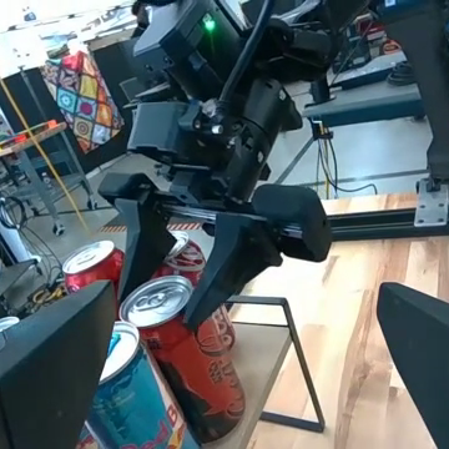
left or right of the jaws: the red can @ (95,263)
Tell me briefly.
Left, judging by the image.
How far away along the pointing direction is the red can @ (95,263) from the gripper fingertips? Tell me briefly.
Roughly 24.8 cm ahead of the tips.
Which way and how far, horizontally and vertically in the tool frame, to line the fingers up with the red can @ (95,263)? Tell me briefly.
Go 11.9 cm left and 10.5 cm down.
